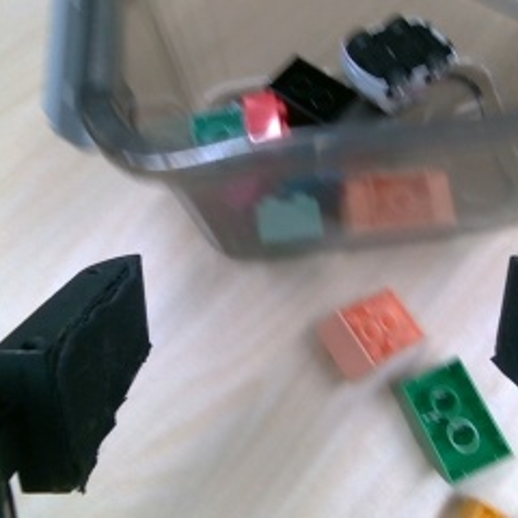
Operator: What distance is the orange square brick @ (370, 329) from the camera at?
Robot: 233mm.
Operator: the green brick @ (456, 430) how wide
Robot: 34mm.
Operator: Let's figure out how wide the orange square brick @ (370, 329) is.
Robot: 31mm.
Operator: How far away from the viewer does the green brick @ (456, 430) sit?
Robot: 219mm.
